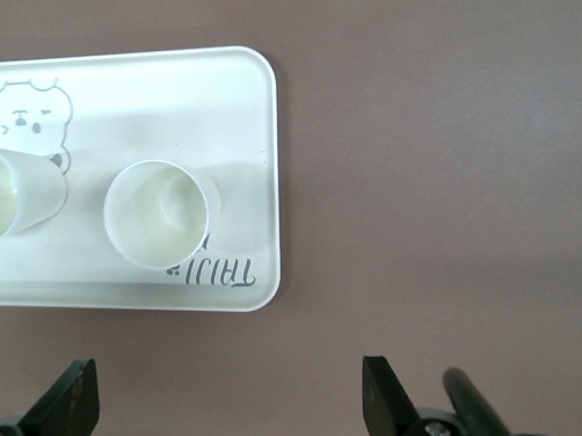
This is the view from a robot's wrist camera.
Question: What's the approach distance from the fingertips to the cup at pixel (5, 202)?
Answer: 20.3 centimeters

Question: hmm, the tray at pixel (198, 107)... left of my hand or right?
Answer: left

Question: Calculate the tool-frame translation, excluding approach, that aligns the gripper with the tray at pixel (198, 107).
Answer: 3.8 centimeters left; 11.4 centimeters up

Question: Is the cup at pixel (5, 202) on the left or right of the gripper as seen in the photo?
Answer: left

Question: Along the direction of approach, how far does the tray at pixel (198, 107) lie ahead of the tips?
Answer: 23.5 centimeters

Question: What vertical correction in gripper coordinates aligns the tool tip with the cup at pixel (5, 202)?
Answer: 3.6 centimeters up

